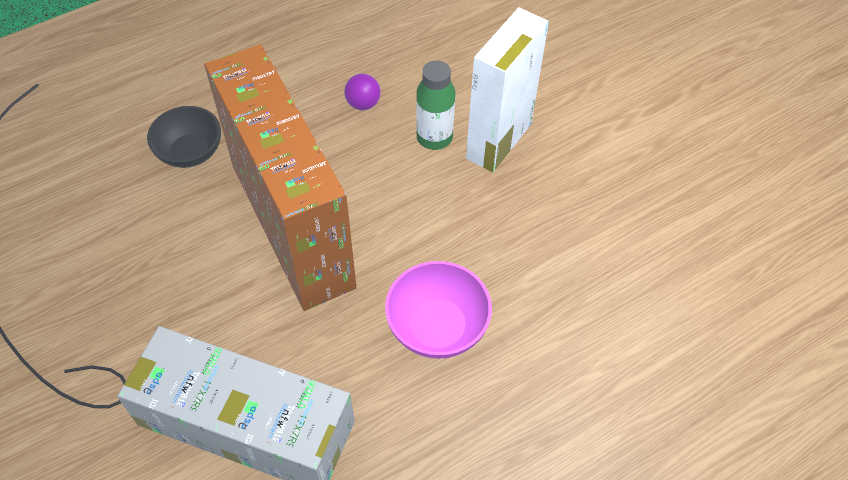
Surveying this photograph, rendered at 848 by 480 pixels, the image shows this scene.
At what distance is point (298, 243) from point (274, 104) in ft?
0.44

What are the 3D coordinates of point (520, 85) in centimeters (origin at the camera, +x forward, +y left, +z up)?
(91.3, -10.0, 16.0)

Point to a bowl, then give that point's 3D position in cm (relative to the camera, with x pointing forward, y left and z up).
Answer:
(438, 309), at (88.7, -1.5, -7.0)

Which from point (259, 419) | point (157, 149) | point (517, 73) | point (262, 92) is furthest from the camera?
point (157, 149)

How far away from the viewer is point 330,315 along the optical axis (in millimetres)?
887

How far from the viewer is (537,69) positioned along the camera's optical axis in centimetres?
93.7

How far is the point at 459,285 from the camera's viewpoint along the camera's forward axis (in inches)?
34.89

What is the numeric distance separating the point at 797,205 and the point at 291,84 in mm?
593

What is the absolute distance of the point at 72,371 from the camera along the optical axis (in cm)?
84.9

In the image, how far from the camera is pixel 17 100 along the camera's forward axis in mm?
1033

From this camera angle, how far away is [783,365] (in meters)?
0.86

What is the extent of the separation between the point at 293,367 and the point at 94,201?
0.30m

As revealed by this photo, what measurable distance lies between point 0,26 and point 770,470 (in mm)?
2223

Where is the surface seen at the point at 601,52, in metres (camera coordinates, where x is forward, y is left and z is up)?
(1.088, -0.219, 0.231)

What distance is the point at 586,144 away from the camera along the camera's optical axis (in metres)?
1.01

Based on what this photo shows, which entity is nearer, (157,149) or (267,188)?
(267,188)

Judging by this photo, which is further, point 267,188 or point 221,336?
point 221,336

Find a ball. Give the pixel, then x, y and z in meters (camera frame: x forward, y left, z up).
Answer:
(362, 92), at (1.000, 0.070, 0.167)

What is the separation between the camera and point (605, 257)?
0.93m
